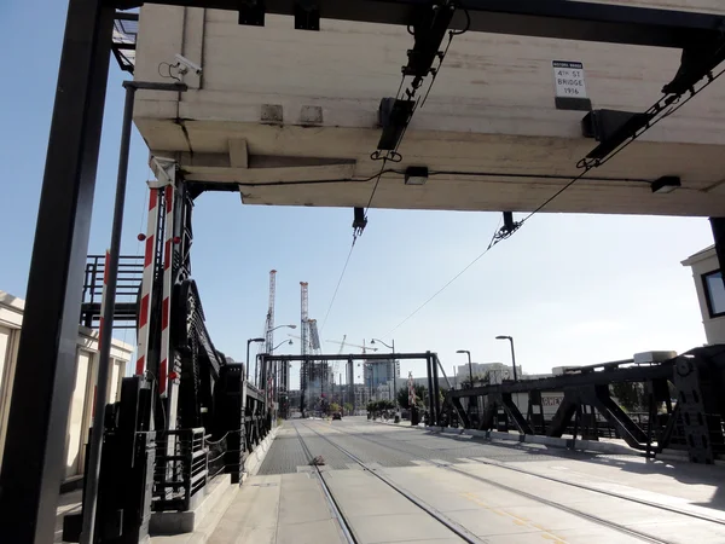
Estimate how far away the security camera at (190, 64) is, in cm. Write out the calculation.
Edge pixels: (175, 57), (202, 73)
Real size ≈ 35.4 cm
Apparent size = √((202 − 175)² + (73 − 57)²) = 31 px
Focal length ≈ 480 px
Distance = focal length × real size / apparent size = 480 × 35.4 / 31 = 548.1 cm
